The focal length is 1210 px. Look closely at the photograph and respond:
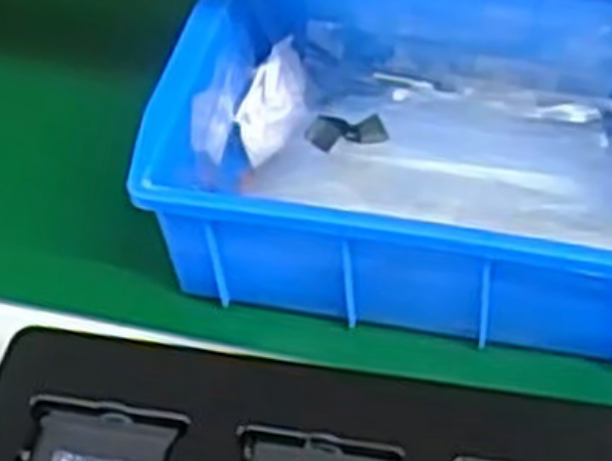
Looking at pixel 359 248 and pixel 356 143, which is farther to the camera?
pixel 356 143

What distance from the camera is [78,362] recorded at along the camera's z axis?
41.1 cm

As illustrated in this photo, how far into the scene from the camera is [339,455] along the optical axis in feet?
1.253

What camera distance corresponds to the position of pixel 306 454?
1.257ft

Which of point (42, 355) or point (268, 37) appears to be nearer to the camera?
point (42, 355)

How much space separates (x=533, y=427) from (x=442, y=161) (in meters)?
0.119

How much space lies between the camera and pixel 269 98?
1.598 feet

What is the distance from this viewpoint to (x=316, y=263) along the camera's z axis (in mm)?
416

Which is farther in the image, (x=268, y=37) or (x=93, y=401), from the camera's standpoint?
(x=268, y=37)

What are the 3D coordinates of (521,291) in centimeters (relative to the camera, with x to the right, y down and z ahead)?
(7.2, 2.0, 40.1)

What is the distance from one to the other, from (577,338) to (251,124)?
0.157 metres

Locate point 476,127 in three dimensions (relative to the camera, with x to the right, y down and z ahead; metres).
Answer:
(0.066, -0.040, 0.469)

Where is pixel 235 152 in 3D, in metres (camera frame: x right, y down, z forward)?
(-0.028, -0.031, 0.486)

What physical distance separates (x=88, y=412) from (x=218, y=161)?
0.124 m

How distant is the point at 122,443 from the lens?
1.295 feet

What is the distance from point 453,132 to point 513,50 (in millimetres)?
55

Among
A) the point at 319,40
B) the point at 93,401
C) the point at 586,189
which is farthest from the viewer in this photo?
the point at 319,40

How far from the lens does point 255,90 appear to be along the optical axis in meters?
0.487

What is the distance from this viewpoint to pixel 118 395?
405 millimetres

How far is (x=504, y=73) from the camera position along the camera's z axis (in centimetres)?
49.2

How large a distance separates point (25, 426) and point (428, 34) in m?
0.224

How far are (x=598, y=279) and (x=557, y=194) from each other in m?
0.067

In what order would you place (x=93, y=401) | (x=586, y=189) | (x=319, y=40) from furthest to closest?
(x=319, y=40)
(x=586, y=189)
(x=93, y=401)
